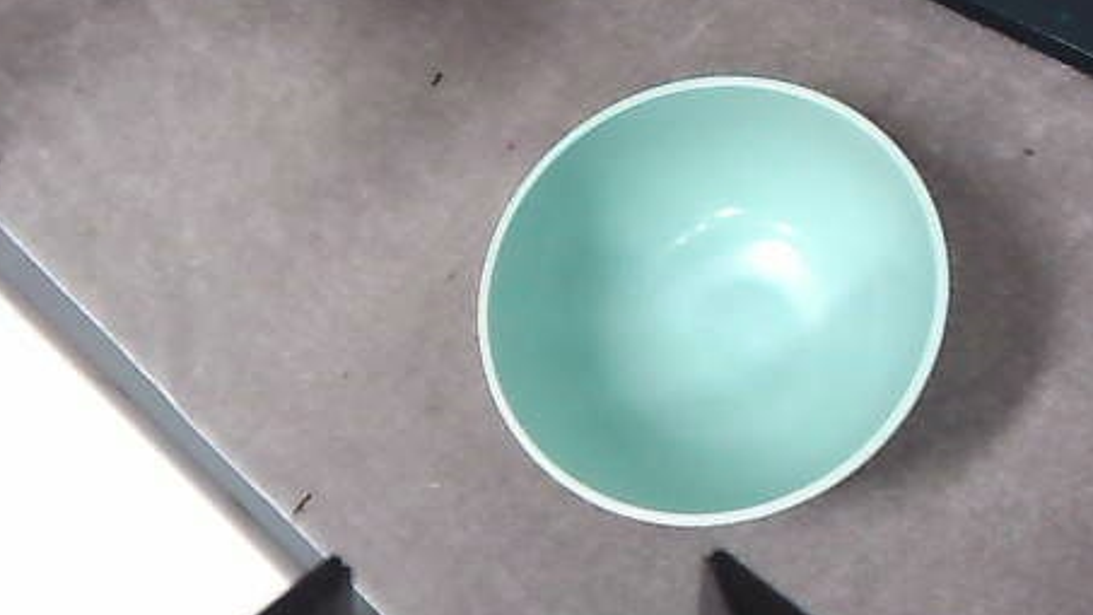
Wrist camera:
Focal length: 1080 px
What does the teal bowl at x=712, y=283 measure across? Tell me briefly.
Maybe 0.123 metres.
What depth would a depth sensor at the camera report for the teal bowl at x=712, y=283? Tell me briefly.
0.333 metres or so.
